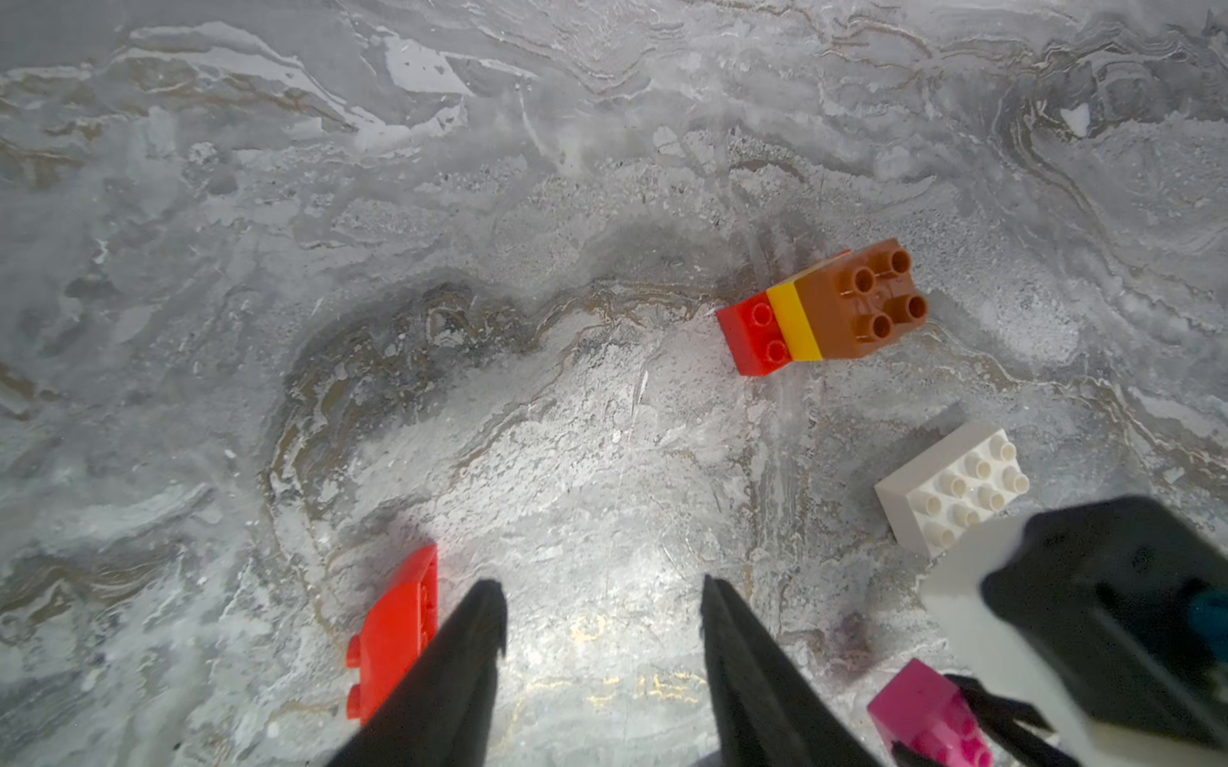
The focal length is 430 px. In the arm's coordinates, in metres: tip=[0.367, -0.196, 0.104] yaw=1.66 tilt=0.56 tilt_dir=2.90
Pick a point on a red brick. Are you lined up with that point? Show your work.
Red brick: pixel (395, 630)
Where the gripper would land: (562, 501)
Gap right in the picture ≈ -0.058 m
Gap up in the picture ≈ -0.029 m
Picture right, in the arm's axes = (cos(yaw), sin(yaw)) = (cos(1.66), sin(1.66)) = (-0.089, 0.996)
Picture up, in the arm's axes = (-sin(yaw), cos(yaw)) = (-0.996, -0.089)
Move = gap right · picture right + gap up · picture up = -0.058 · (-0.089, 0.996) + (-0.029) · (-0.996, -0.089) = (0.034, -0.055) m
New position = tip + move = (0.367, -0.196) + (0.034, -0.055) = (0.401, -0.251) m
Distance to move = √(0.034² + (-0.055)²) = 0.065 m
Lined up (within 0.02 m)? 0.065 ≥ 0.02, so no
